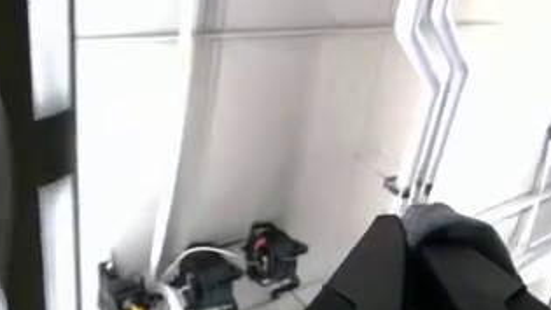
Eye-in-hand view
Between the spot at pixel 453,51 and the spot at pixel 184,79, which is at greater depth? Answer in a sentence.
It would be the spot at pixel 453,51.
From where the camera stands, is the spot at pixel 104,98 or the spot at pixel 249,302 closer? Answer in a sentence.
The spot at pixel 104,98 is the nearer one.
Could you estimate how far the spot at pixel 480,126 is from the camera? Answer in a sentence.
The spot at pixel 480,126 sits about 3.36 m away.
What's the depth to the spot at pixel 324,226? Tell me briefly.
Close to 2.96 m.
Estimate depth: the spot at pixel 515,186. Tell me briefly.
3.83 m, roughly.
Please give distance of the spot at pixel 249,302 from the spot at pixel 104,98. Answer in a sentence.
The distance is about 1.25 m.
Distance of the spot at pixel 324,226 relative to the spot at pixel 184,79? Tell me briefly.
roughly 1.18 m
